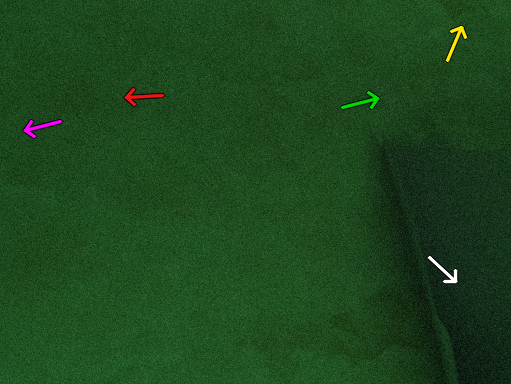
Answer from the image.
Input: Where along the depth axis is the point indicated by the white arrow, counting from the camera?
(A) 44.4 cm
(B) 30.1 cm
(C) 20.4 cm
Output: B
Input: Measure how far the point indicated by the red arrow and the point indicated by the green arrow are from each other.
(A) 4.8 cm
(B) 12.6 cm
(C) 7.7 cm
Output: B
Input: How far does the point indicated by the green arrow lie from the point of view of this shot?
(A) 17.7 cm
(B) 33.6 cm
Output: B
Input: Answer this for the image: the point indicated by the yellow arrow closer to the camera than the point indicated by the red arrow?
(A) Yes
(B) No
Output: B
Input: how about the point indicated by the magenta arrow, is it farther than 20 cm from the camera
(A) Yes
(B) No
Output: A
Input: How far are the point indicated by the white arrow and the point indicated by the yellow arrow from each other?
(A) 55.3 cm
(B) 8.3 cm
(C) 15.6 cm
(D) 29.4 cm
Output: C
